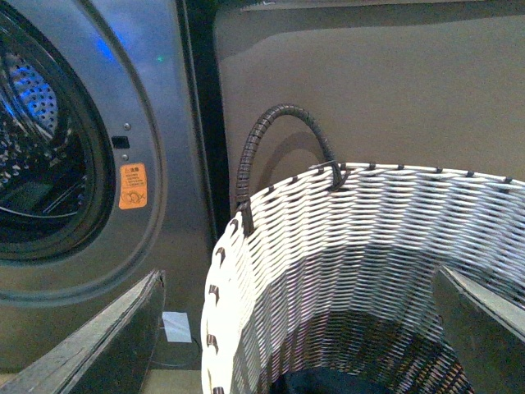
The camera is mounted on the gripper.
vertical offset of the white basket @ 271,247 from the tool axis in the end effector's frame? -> down: 16.5 centimetres
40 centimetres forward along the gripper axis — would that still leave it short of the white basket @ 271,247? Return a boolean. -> false
